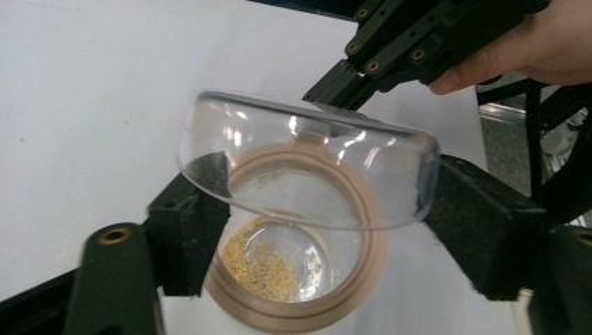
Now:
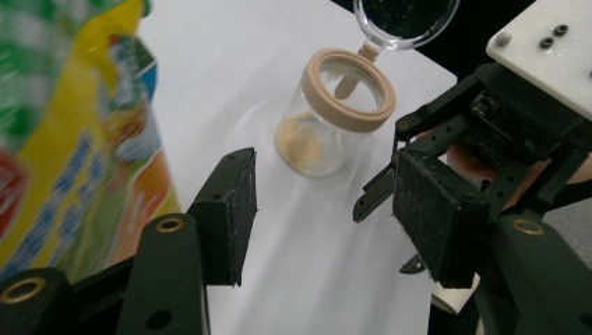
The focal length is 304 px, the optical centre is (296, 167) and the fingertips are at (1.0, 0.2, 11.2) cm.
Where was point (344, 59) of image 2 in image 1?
[273, 162]
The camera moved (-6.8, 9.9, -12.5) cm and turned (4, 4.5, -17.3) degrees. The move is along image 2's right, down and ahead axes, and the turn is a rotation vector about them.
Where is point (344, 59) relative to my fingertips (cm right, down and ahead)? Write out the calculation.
In image 1: (273, 162)
Lens distortion: small
Without the rotation = (273, 162) rotated by (-4, -4.5, 17.3) degrees = (248, 173)
Parallax in y = 173 - 59 = 114 px
Pixels from centre = 173 - 167 = 6 px
Depth = (focal length * move down - pixels from centre * move ahead) / parallax = (304 * 9.9 - 6 * (-12.5)) / 114 = (3009.6 - (-75)) / 114 = 3084.6 / 114 = 27.1 cm
Right of the camera = (x - centre x) * depth / focal length = (344 - 296) * 27.1 / 304 = 4.3 cm
Down from the camera = (y - centre y) * depth / focal length = (59 - 167) * 27.1 / 304 = -9.6 cm
Offset = (right, down, depth) - fingertips = (4.3, -9.6, 27.1) - (1.0, 0.2, 11.2) = (3.3, -9.8, 15.9) cm
Is that point where the fingertips would close? no
